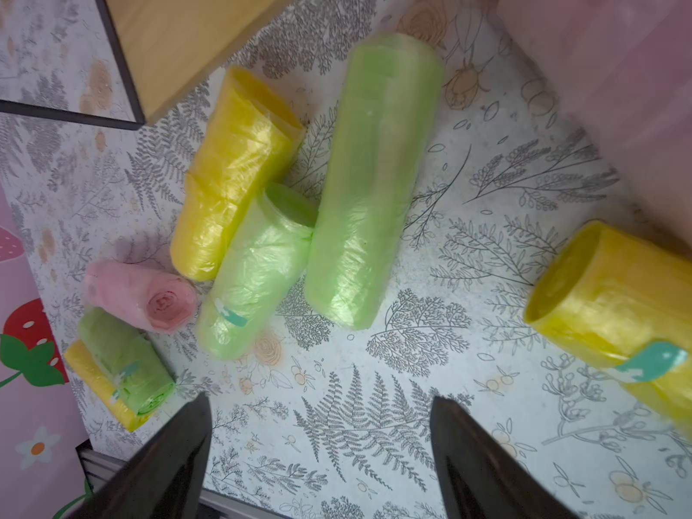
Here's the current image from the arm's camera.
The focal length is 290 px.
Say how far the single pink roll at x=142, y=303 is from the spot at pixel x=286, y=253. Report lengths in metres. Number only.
0.158
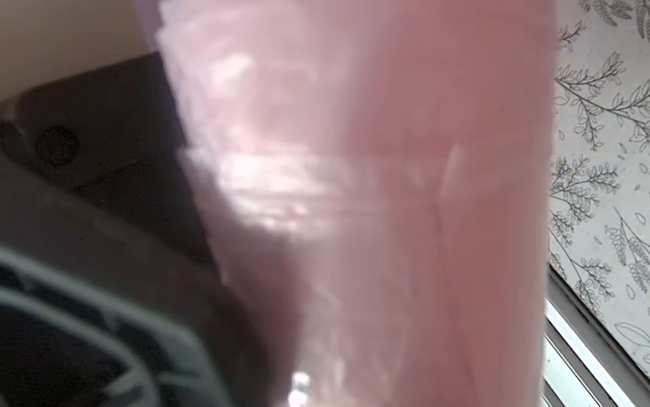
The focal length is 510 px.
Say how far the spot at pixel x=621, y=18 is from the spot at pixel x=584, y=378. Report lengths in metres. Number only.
0.185
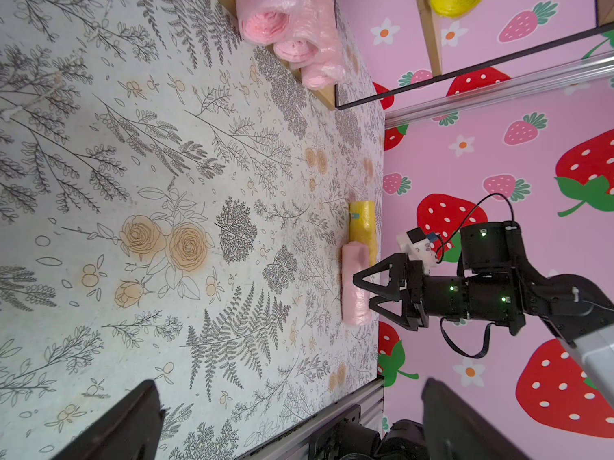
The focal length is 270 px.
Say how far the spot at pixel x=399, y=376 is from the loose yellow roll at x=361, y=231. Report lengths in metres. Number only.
0.408
